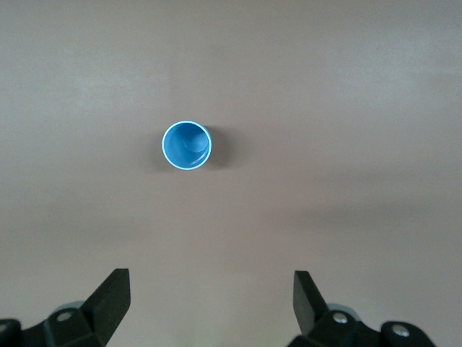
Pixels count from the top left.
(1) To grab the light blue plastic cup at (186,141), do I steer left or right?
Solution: left
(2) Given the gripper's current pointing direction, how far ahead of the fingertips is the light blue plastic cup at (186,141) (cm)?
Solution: 39.0cm
